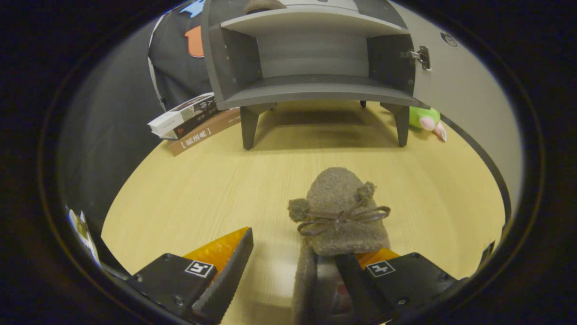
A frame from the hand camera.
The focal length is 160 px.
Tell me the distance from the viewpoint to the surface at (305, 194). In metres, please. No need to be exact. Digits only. 0.22
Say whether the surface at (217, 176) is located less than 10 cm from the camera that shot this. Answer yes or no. No.
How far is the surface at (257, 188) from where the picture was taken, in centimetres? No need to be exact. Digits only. 24
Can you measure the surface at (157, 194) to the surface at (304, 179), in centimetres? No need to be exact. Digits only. 32
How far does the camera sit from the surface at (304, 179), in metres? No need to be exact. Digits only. 0.25
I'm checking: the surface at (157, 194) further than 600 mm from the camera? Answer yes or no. No.
